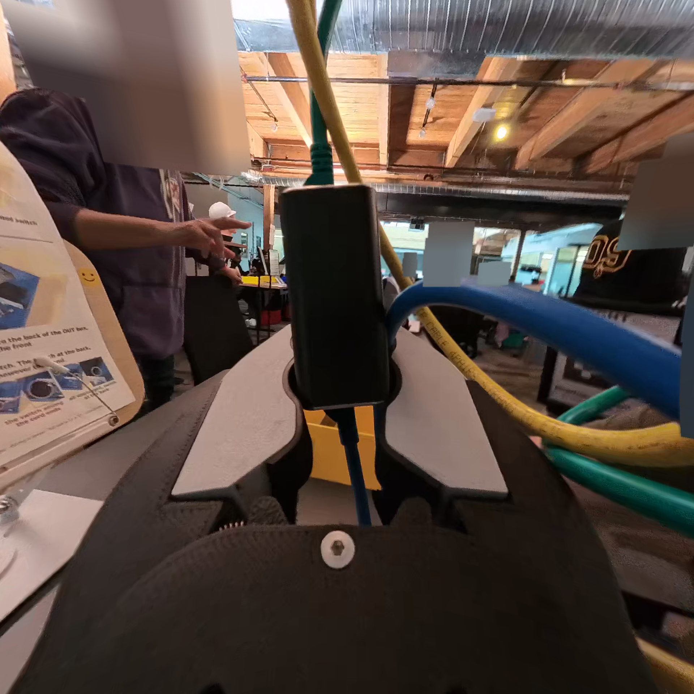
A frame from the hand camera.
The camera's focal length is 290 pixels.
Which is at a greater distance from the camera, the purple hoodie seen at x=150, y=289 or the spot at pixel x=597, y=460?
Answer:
Looks like the purple hoodie seen at x=150, y=289.
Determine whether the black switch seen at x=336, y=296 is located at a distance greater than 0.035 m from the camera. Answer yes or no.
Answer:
Yes
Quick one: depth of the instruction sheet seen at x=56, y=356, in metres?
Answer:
0.307 m or so.
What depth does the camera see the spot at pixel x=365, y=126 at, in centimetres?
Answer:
Somewhere near 463.8 cm.
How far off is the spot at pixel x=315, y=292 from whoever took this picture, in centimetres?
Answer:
Roughly 8.3 cm.
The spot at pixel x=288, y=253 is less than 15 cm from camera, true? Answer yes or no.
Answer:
Yes
